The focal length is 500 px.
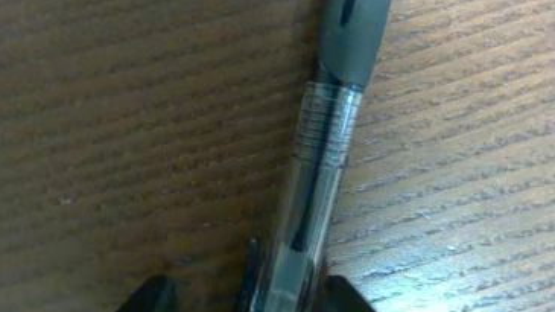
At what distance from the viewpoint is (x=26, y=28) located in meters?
0.089

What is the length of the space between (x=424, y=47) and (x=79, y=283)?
0.268ft

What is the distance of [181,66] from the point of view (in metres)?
0.093

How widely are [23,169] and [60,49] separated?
24 millimetres

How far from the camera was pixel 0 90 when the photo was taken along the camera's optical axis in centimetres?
9.0

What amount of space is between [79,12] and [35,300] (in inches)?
2.22

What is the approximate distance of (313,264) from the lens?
0.315 ft

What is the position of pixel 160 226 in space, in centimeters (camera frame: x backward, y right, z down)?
(-9.6, -2.3, 1.4)

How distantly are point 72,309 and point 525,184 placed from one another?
0.094 m

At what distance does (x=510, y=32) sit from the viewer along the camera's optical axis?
0.099 m

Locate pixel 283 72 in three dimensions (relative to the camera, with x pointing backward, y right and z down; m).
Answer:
(-0.095, 0.001, -0.016)

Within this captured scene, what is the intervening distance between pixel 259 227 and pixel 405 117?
36 mm

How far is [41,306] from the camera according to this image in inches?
3.75

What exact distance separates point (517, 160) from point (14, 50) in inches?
3.97

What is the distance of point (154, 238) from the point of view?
3.79 inches

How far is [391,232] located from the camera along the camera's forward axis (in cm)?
10.1

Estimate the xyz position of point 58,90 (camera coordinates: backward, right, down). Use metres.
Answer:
(-0.091, -0.042, -0.012)

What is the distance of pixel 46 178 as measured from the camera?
0.304 ft
